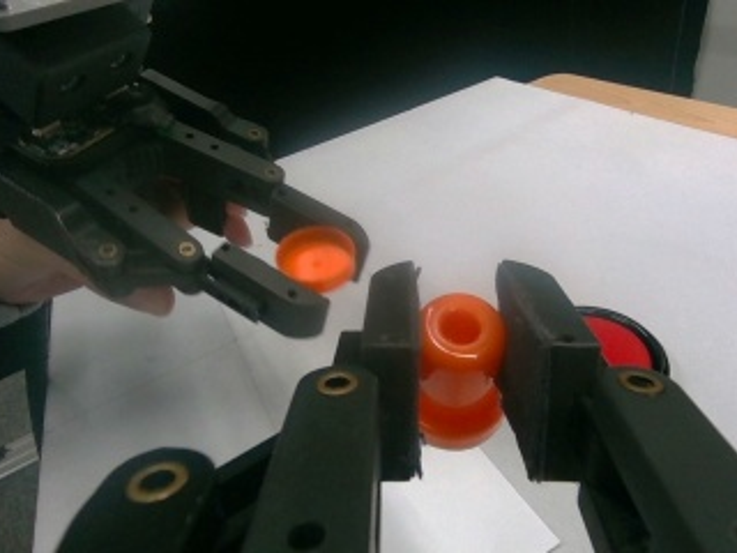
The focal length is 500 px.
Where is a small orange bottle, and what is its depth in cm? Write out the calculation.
Position in the image: (464, 330)
Opposite edges: (459, 448), (465, 296)
Apparent span = √((465 - 459)² + (448 - 296)²) = 152 px
True span ≈ 3.0 cm
Distance from the camera = focal length · true span / apparent span = 500 · 3.0 / 152 = 9.9 cm
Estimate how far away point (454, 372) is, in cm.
9.0
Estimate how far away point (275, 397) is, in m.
0.26
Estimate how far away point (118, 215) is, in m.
0.16
